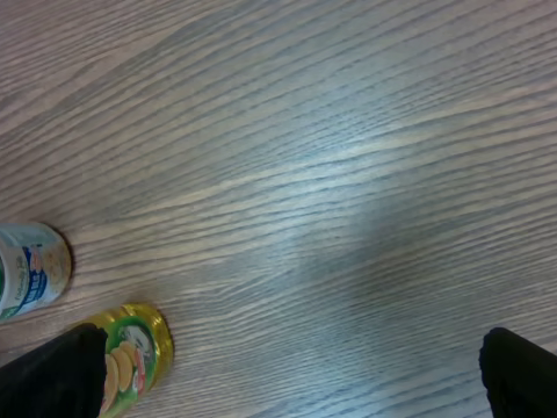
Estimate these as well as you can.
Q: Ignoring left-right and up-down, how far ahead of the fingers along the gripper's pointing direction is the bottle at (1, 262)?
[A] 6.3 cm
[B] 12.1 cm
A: B
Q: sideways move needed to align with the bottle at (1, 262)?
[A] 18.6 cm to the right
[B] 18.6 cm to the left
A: B
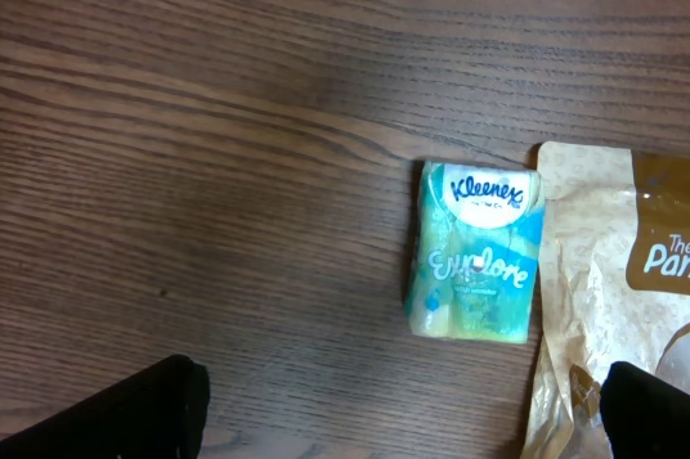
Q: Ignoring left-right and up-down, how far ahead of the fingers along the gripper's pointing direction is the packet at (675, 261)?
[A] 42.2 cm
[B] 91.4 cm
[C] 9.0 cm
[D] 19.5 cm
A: C
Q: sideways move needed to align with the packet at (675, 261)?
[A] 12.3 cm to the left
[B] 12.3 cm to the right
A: B
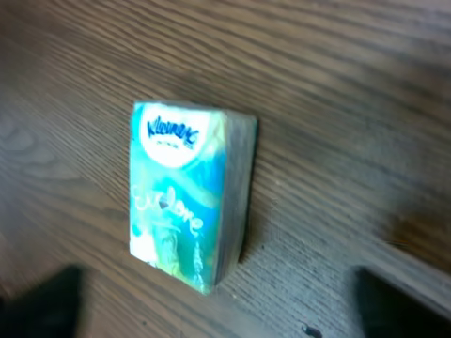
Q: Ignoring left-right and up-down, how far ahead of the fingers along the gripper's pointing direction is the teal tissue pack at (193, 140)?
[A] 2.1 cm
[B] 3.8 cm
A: B
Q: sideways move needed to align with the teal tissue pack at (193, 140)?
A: 1.2 cm to the left
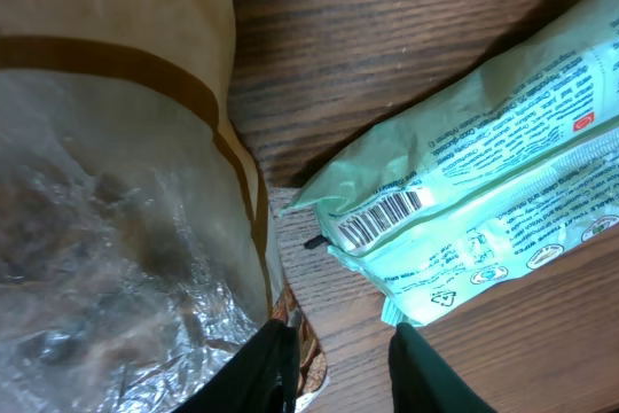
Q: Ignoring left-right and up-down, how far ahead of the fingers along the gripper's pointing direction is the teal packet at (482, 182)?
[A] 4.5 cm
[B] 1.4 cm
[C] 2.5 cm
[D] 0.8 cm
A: C
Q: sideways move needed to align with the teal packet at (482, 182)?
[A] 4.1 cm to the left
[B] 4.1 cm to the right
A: B
